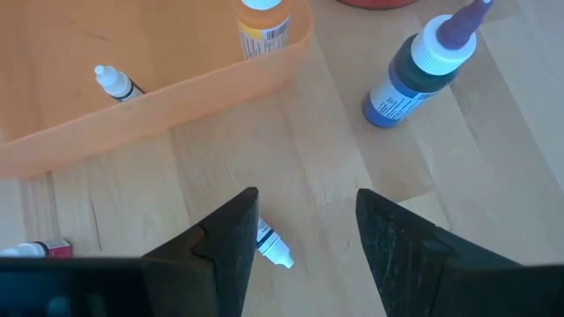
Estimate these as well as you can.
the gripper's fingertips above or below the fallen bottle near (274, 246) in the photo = above
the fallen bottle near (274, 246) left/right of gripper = left
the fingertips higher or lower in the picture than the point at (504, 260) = higher
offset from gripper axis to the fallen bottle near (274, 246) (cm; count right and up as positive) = [-2, -7]
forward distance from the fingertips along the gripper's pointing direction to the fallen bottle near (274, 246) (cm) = 7
